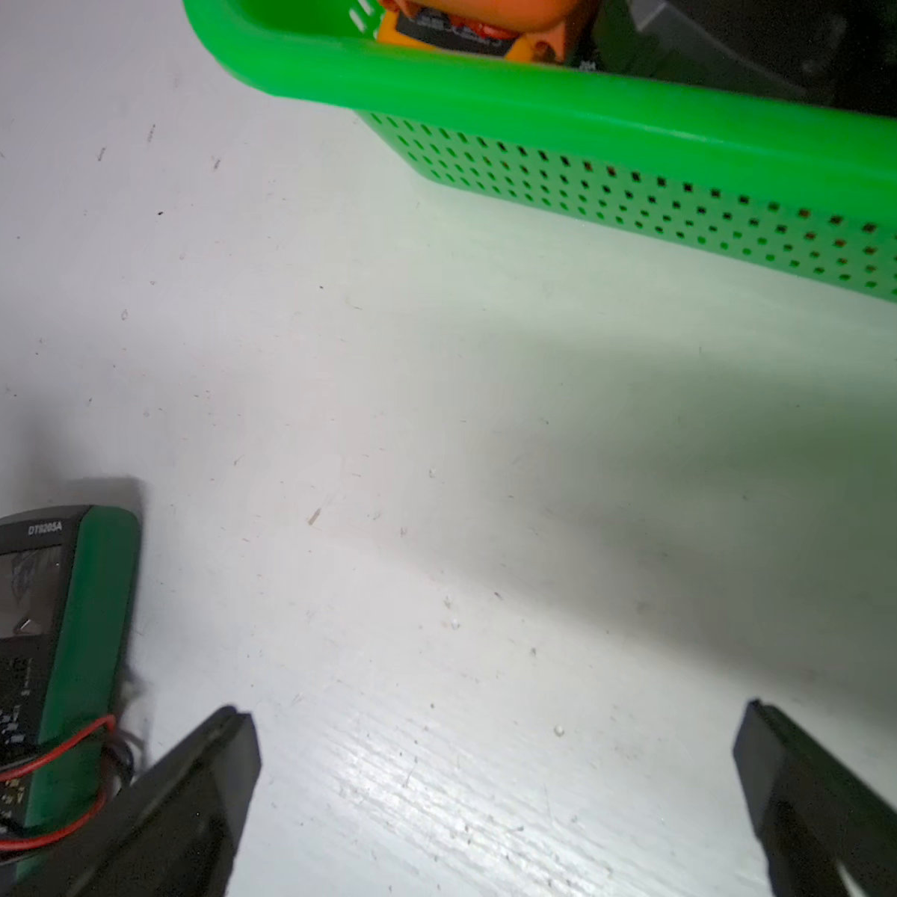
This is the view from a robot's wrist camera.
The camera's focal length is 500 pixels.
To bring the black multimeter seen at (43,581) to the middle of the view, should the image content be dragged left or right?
right
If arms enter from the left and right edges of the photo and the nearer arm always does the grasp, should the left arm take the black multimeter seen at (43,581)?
yes
